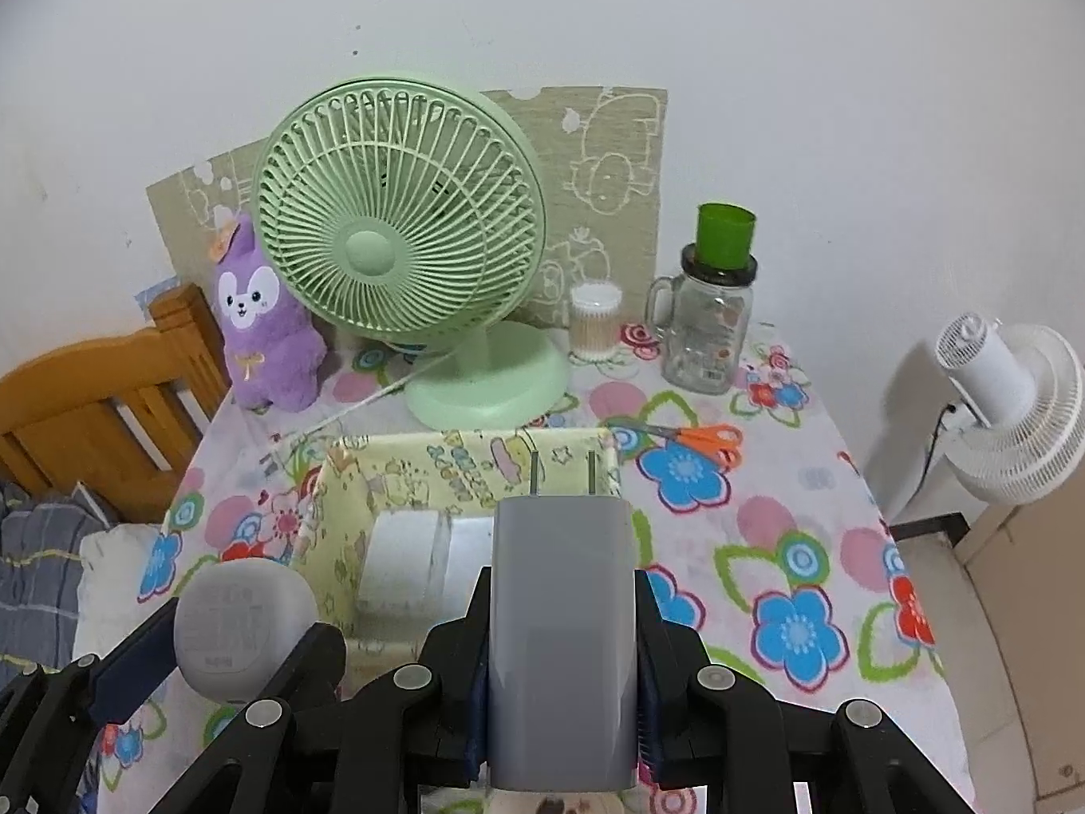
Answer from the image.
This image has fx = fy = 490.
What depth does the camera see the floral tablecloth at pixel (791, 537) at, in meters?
About 0.372 m.
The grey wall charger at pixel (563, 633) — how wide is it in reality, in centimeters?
About 2.7 cm.
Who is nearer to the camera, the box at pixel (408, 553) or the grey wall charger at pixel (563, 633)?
The grey wall charger.
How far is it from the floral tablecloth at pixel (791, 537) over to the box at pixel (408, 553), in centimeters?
About 30.1 cm.
